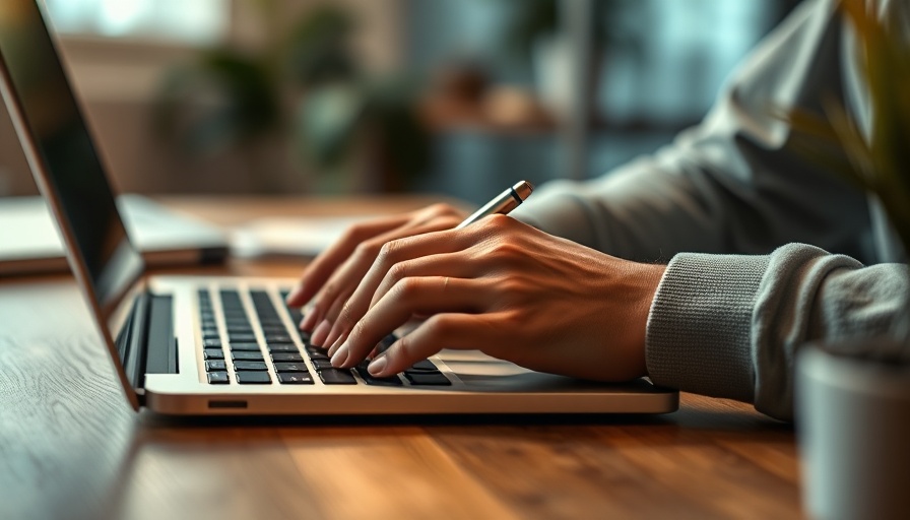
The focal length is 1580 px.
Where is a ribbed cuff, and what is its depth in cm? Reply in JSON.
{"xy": [705, 325], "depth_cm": 86.5}
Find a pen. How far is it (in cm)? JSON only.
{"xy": [502, 202], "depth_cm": 98.0}
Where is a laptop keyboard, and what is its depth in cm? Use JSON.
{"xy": [281, 348], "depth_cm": 94.2}
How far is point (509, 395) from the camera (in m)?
0.852
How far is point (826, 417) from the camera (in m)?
0.663
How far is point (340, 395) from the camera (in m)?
0.842
